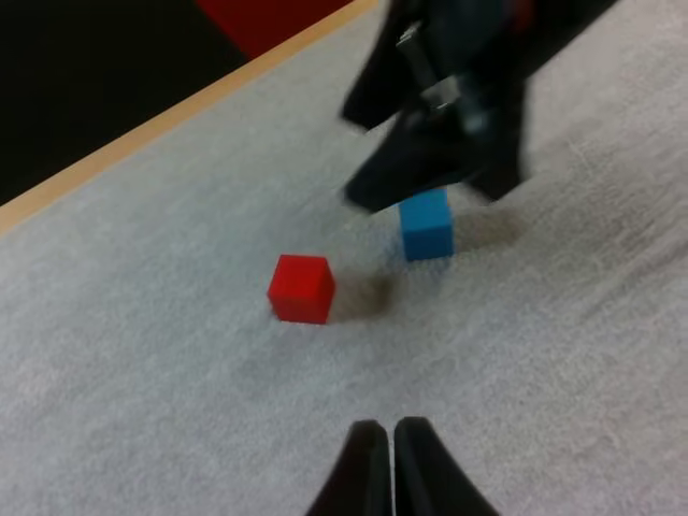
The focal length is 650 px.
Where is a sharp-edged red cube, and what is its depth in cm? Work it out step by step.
Position in the image: (302, 287)
Endpoints: (299, 322), (304, 256)
Size in pixels = √((304 - 299)² + (322 - 256)²) = 66 px
Actual size ≈ 5.4 cm
Depth = focal length · actual size / size in pixels = 650 · 5.4 / 66 = 53.2 cm
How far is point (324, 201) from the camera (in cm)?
60.5
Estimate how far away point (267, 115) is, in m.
0.694
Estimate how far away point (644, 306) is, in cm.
48.3
